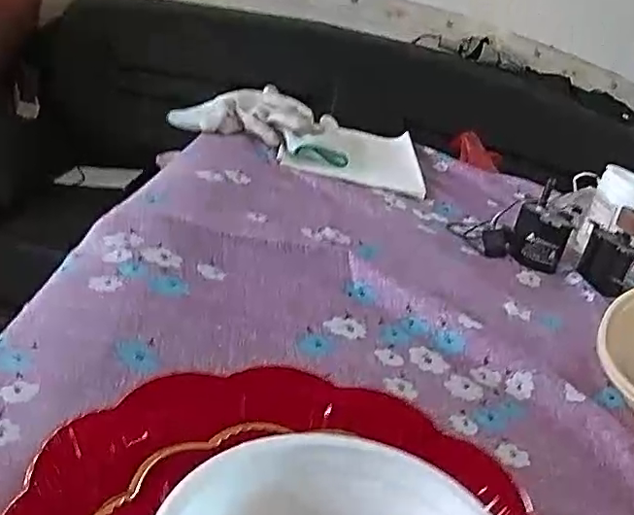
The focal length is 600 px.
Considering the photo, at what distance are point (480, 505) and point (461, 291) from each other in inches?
11.66

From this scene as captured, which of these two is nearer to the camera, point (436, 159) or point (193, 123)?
point (193, 123)

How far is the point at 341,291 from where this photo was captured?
1.433ft

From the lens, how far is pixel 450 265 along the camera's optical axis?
532 mm

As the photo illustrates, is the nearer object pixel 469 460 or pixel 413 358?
pixel 469 460

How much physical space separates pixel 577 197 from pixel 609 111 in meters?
1.349

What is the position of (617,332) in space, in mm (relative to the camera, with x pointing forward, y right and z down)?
(435, 243, 48)

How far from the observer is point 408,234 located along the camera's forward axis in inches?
22.49

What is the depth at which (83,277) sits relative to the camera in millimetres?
359

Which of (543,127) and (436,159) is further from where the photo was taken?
(543,127)

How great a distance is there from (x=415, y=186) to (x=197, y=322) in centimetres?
42.1

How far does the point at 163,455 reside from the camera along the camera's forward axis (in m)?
0.214

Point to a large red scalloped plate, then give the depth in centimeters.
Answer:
[100, 439], 19.9 centimeters

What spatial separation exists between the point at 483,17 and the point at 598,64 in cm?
42.2

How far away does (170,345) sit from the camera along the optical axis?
12.59 inches

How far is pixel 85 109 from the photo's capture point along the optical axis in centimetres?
154.1

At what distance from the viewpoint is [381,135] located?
1646mm

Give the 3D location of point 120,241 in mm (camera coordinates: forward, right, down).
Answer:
(405, -136, -13)
